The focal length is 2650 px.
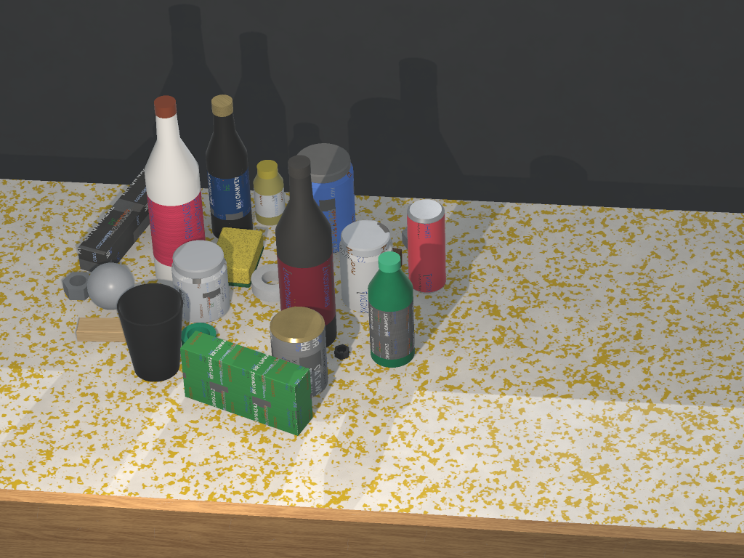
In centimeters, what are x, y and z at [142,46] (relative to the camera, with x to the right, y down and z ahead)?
(-36.2, -36.7, 417.7)

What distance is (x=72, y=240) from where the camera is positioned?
3.882m

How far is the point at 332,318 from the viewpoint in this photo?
3.662 metres

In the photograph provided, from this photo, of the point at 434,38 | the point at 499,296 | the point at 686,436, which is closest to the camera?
the point at 686,436

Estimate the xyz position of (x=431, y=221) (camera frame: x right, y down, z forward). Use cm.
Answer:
(8.3, -8.0, 367.8)

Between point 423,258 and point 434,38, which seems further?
point 434,38

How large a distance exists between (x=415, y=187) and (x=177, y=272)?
713 millimetres

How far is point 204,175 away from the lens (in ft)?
14.201

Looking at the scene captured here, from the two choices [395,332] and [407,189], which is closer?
[395,332]

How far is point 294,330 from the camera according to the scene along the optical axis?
354.2 cm

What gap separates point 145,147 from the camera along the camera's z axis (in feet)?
14.124

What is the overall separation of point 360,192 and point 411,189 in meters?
0.085

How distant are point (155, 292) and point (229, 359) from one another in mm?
168

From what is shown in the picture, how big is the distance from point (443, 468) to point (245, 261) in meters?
0.484

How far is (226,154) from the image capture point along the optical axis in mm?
3774

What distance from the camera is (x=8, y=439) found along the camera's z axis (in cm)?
355.7

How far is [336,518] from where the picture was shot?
10.409 ft
